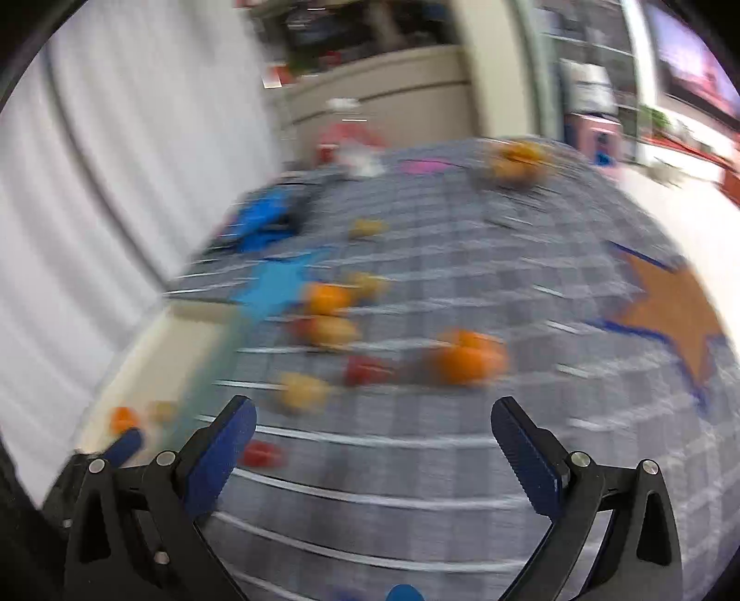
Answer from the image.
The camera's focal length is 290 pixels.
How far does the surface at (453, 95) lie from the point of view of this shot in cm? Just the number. 112.8
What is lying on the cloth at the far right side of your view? A brown star with a blue edge
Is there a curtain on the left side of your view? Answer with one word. Yes
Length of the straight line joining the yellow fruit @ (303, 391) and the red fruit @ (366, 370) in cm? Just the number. 4.5
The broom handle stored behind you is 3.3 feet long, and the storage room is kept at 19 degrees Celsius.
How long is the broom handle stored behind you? The broom handle is 3.3 feet long.
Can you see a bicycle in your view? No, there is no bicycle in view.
